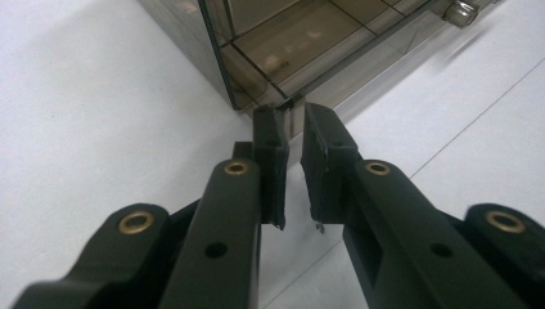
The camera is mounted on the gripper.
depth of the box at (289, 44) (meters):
0.14
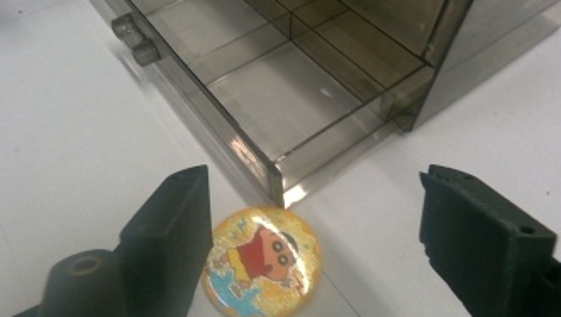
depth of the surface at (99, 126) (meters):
0.17
